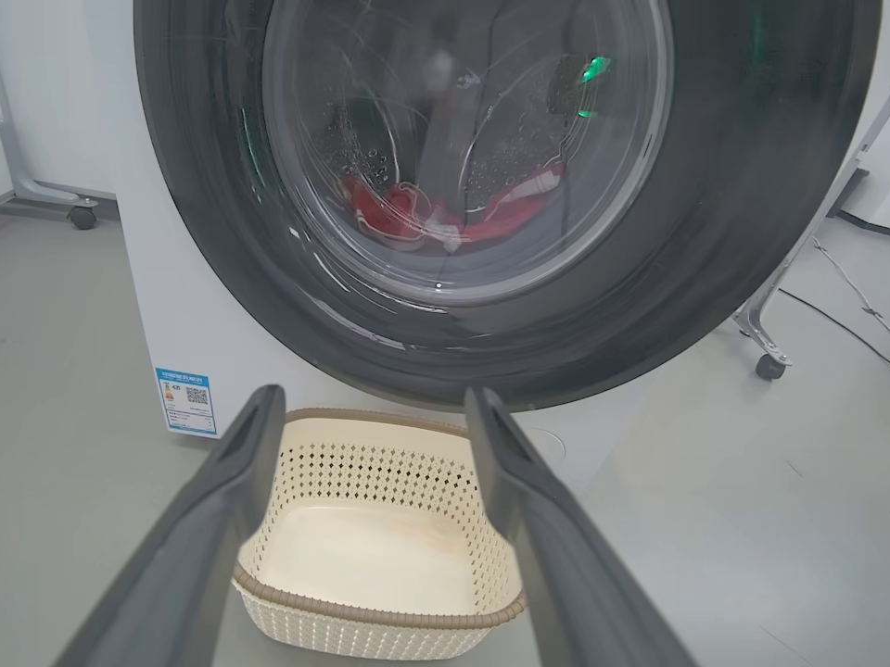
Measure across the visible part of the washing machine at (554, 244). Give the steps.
Real size ≈ 49.3 cm
Edge pixels: (127, 244), (793, 244)
Apparent size = 793 − 127 = 666 px
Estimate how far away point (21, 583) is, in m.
0.406
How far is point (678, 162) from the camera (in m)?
0.314
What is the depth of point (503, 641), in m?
0.427
